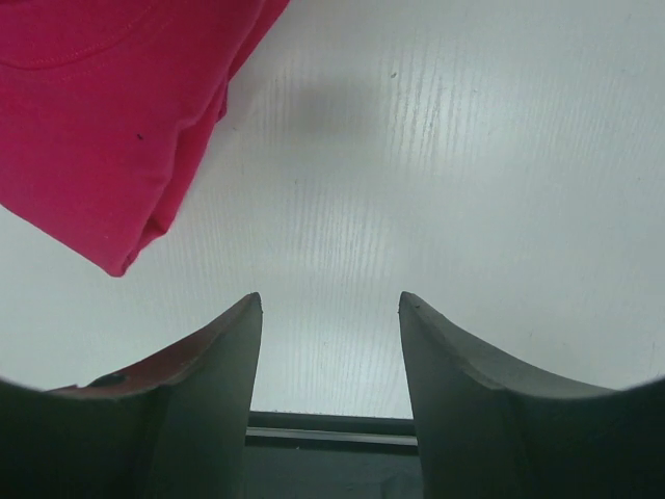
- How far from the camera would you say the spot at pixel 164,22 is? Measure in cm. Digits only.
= 19.4
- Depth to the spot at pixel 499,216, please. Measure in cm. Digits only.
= 26.1
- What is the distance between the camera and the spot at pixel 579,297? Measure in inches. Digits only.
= 11.1
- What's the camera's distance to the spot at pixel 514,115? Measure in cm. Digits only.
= 23.6
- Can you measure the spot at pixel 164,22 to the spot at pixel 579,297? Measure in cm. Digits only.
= 30.5
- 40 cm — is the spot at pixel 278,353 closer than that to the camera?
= yes
